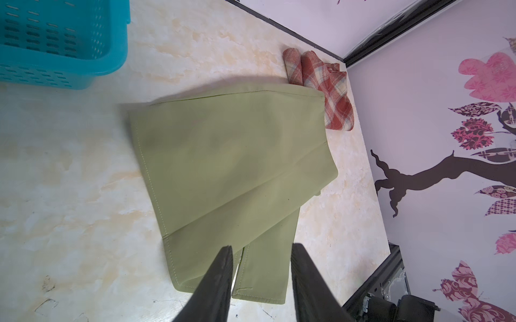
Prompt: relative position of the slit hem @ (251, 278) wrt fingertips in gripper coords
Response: 1.3 centimeters to the left, 22.8 centimeters down and 12.4 centimeters forward in the hand's frame.

